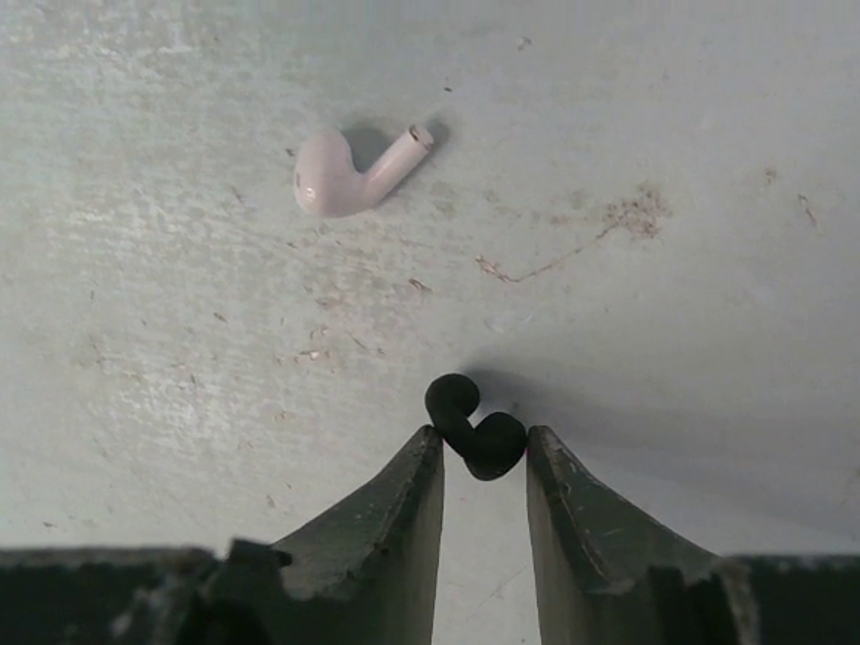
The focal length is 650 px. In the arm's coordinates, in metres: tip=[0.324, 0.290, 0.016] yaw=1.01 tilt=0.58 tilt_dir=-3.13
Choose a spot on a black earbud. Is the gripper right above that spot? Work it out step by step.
Black earbud: pixel (490, 444)
Spot straight below the gripper: (481, 439)
Offset right in the image ≈ 0.002 m
Offset up in the image ≈ 0.000 m
Image right, in the arm's axes = (cos(yaw), sin(yaw)) = (cos(1.01), sin(1.01)) = (0.532, 0.847)
Image up, in the arm's axes = (-sin(yaw), cos(yaw)) = (-0.847, 0.532)
Move = offset right × image right + offset up × image up = 0.002 × (0.532, 0.847) + 0.000 × (-0.847, 0.532) = (0.001, 0.002) m
New position = tip + move = (0.324, 0.290) + (0.001, 0.002) = (0.325, 0.292) m
Distance to move = √(0.001² + 0.002²) = 0.002 m
Lined up (within 0.02 m)? 0.002 < 0.02, so yes
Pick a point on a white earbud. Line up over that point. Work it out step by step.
White earbud: pixel (336, 191)
Spot straight below the gripper: (481, 439)
Offset right in the image ≈ -0.031 m
Offset up in the image ≈ 0.055 m
Image right, in the arm's axes = (cos(yaw), sin(yaw)) = (cos(1.01), sin(1.01)) = (0.532, 0.847)
Image up, in the arm's axes = (-sin(yaw), cos(yaw)) = (-0.847, 0.532)
Move = offset right × image right + offset up × image up = -0.031 × (0.532, 0.847) + 0.055 × (-0.847, 0.532) = (-0.063, 0.003) m
New position = tip + move = (0.324, 0.290) + (-0.063, 0.003) = (0.261, 0.293) m
Distance to move = √((-0.063)² + 0.003²) = 0.063 m
Lined up already (within 0.02 m)? 0.063 ≥ 0.02, so no
